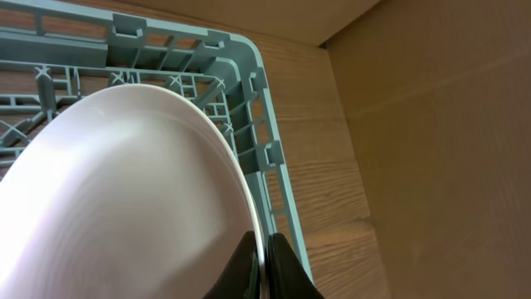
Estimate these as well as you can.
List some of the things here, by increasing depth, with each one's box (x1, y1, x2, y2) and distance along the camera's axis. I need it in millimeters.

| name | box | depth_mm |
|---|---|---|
| teal plastic dish rack | [0, 0, 312, 279] | 369 |
| brown cardboard box | [329, 0, 531, 299] | 444 |

